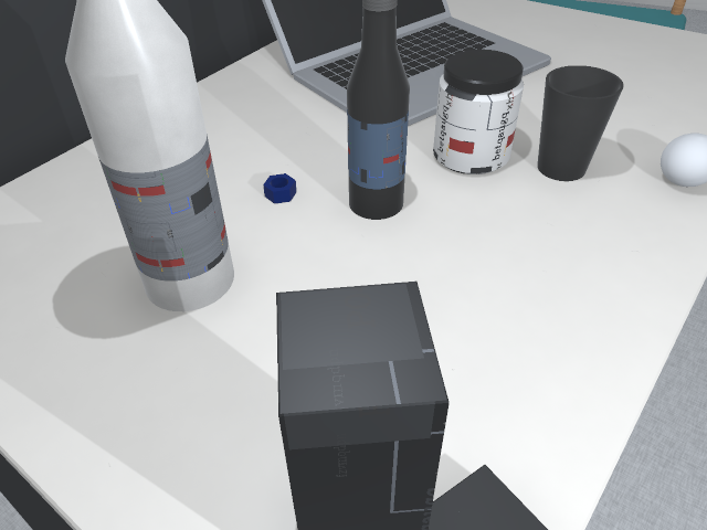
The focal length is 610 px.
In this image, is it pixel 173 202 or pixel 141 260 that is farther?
pixel 141 260

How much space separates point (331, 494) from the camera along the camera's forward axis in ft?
0.977

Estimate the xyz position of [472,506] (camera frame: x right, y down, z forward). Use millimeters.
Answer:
(76, 156, 396)

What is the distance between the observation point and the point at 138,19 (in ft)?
1.297

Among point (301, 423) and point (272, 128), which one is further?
point (272, 128)

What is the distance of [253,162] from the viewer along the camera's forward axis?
0.737 meters

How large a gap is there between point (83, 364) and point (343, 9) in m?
0.671

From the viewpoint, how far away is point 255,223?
650 mm

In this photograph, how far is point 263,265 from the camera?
601 millimetres

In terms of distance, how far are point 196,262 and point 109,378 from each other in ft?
0.399

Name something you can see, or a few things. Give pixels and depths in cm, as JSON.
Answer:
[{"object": "cup", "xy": [574, 118], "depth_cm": 63.6}, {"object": "box", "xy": [359, 406], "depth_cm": 25.1}, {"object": "bottle", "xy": [377, 117], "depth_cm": 56.8}, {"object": "jar", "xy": [477, 110], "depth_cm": 64.9}]

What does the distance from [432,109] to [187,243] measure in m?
0.427

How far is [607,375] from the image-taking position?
0.500m

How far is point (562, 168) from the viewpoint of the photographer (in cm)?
68.4

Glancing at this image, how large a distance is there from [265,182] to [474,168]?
0.237 m

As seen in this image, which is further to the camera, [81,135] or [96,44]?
[81,135]

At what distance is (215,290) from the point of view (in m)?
0.558

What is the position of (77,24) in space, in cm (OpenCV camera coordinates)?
(-18.5, -16.2, 39.6)
